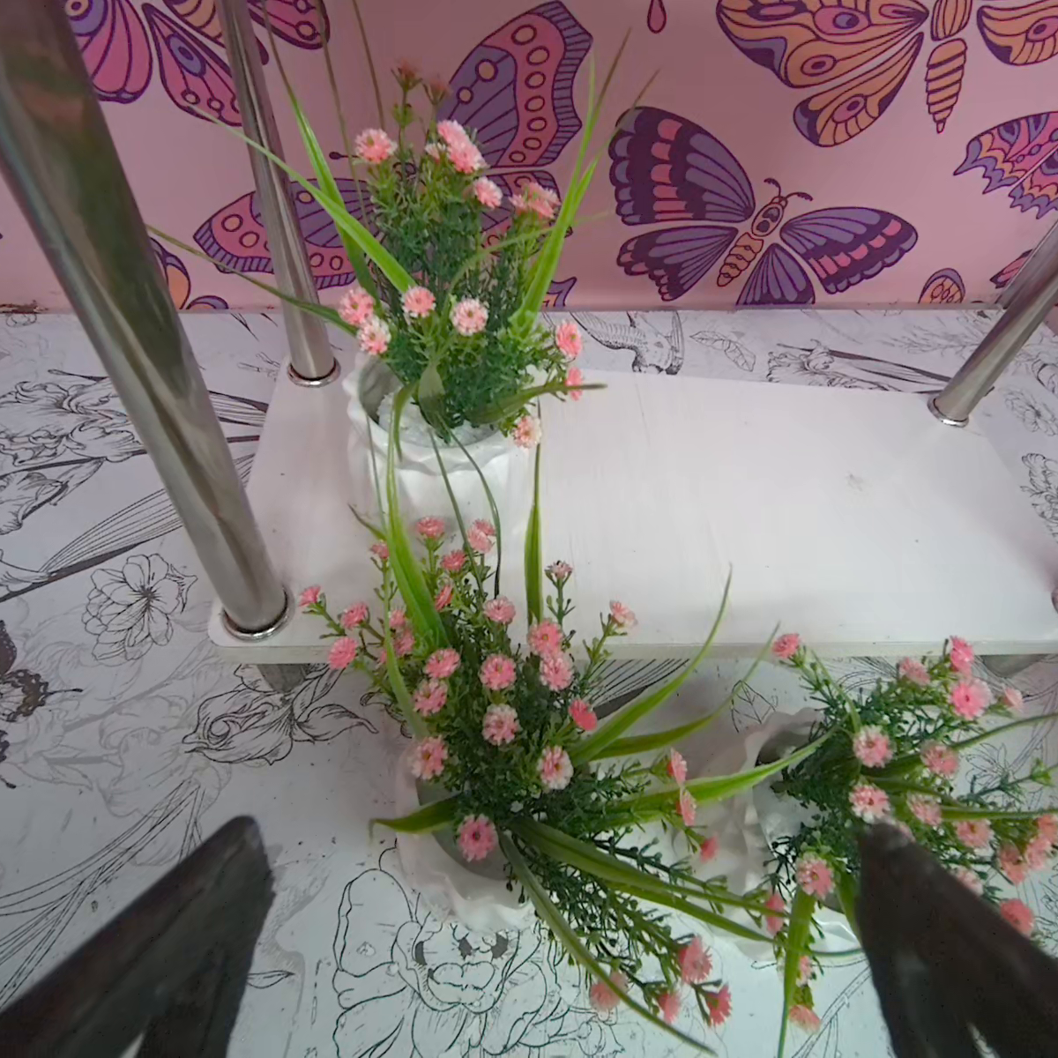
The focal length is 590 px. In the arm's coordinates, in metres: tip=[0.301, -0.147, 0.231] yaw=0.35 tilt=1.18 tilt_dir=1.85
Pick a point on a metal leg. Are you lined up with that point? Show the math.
Metal leg: pixel (6, 41)
Going straight down, the gripper lands at: (481, 982)
Offset right in the picture ≈ -0.118 m
Offset up in the picture ≈ 0.115 m
Picture right, in the arm's axes = (cos(yaw), sin(yaw)) = (cos(0.35), sin(0.35)) = (0.939, 0.343)
Picture up, in the arm's axes = (-sin(yaw), cos(yaw)) = (-0.343, 0.939)
Move = offset right * picture right + offset up * picture up = -0.118 * (0.939, 0.343) + 0.115 * (-0.343, 0.939) = (-0.150, 0.068) m
New position = tip + move = (0.301, -0.147) + (-0.150, 0.068) = (0.151, -0.079) m
Length of the move = sqrt((-0.150)^2 + 0.068^2) = 0.165 m
Lined up (within 0.02 m)? 0.165 >= 0.02, so no
